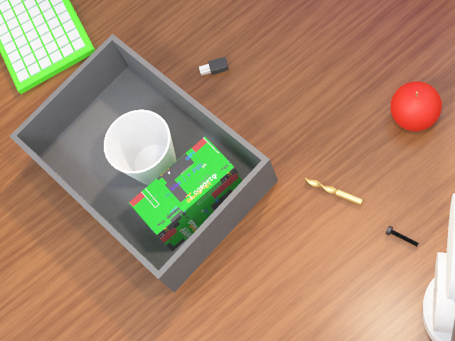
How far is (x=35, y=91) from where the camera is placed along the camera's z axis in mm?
1128

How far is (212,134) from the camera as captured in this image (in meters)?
1.040

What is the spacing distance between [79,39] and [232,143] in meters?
0.313

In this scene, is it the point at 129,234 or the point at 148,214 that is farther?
the point at 129,234

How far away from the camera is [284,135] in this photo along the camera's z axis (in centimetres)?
102.1

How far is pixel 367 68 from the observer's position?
1.033 metres

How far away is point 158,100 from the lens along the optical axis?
1.077 meters

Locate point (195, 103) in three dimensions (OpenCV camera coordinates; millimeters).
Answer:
(-41, -88, 980)

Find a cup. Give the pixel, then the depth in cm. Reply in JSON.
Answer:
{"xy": [140, 145], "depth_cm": 104.1}

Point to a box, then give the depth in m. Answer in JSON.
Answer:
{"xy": [186, 193], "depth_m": 0.934}

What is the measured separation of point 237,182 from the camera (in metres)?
0.974

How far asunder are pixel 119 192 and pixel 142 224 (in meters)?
0.059

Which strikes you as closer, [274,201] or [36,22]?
[274,201]

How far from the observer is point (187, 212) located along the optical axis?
93.2 centimetres

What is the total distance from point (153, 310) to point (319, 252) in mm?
226

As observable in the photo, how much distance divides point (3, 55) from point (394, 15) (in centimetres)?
58.4

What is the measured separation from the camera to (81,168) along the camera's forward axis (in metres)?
1.062

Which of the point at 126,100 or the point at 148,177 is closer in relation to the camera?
the point at 148,177

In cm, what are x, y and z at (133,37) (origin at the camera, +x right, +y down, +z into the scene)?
(-14.1, -20.0, 112.9)
